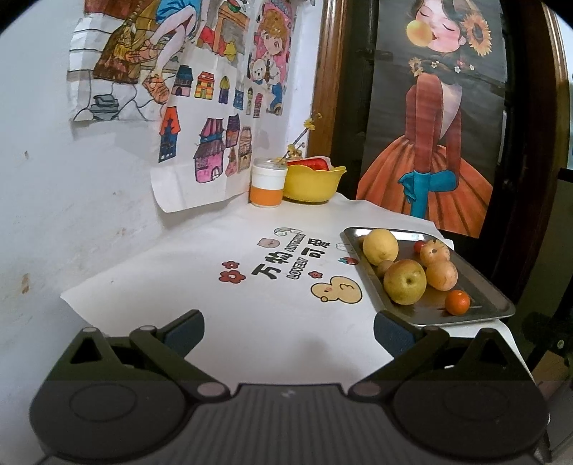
Distance from camera to the spot at [385, 66] minus distance to the spot at [320, 183]: what is it?
16.3 cm
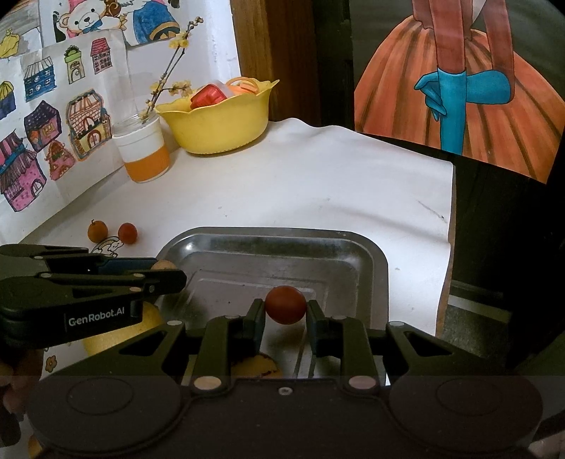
Distance from camera to the spot at [200, 280] minus distance to the spot at [355, 296]: what is it?
3.7 cm
